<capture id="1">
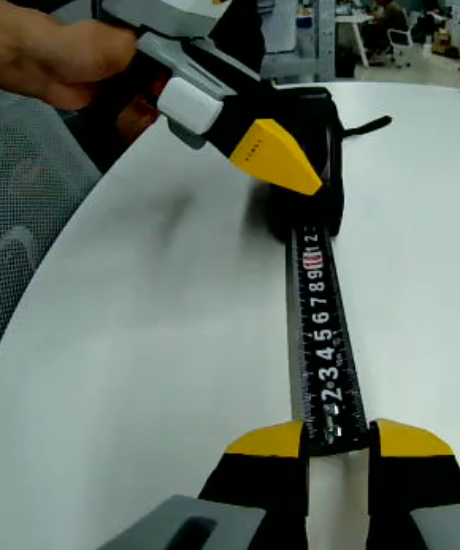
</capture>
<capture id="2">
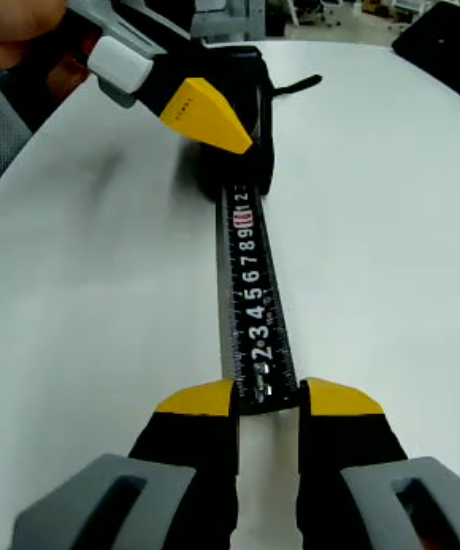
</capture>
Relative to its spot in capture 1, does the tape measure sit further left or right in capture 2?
left
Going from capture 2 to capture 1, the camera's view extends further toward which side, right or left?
left
